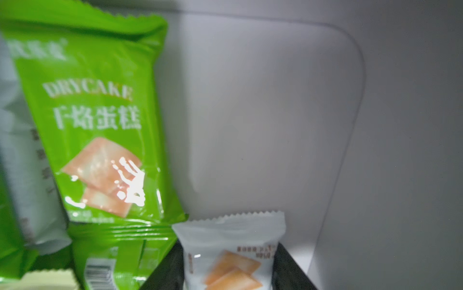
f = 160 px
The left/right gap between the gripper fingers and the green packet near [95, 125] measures 0.05 metres left.
